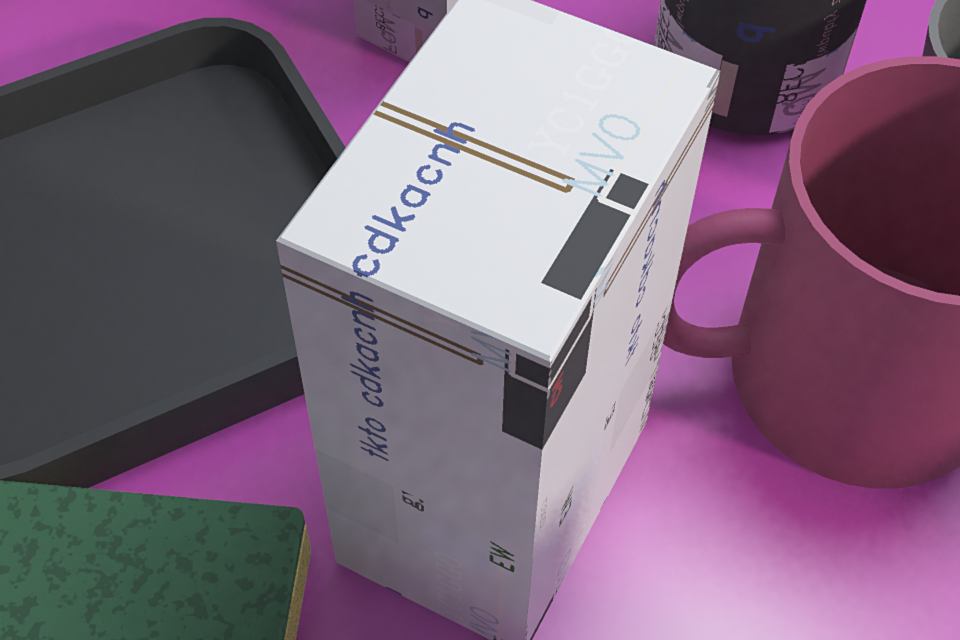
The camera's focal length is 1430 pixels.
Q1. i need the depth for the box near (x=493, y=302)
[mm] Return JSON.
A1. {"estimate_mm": 293}

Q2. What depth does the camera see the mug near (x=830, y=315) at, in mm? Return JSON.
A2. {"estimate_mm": 398}

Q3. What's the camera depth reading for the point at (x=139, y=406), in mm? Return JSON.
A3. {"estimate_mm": 468}

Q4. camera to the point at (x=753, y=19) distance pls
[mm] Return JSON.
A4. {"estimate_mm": 484}

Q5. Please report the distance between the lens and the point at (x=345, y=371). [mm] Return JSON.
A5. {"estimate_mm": 335}

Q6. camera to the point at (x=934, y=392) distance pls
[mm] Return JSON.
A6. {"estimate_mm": 407}

